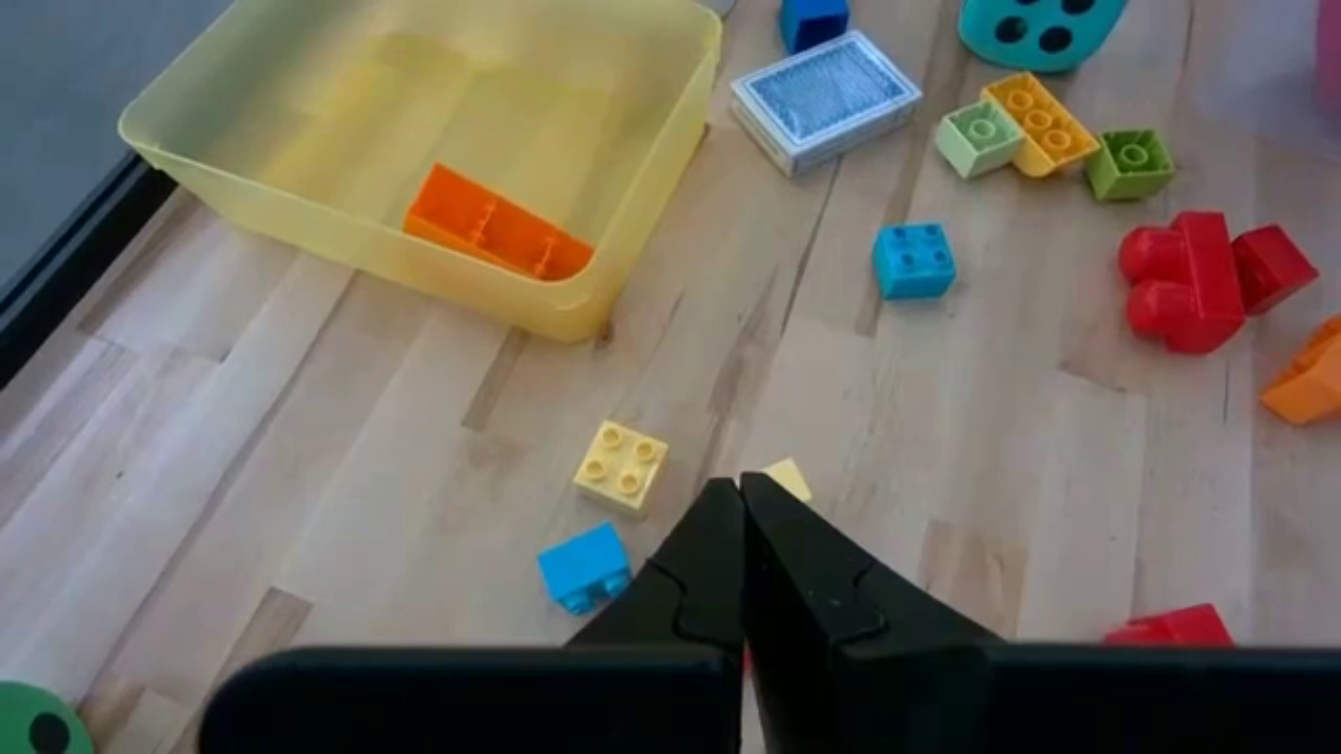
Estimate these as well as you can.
- need width of the small yellow block at x=621, y=463
- around 30 mm
- What's the blue block at x=910, y=254's width?
- around 37 mm
- Between the small yellow block at x=621, y=463 and the yellow bin at x=300, y=118, how far is it?
- around 307 mm
- What's the range from the camera to the small yellow block at x=621, y=463?
- around 295 mm
- I'm trying to tell which is farther from the camera, the yellow bin or the orange block at x=464, y=218.
- the yellow bin
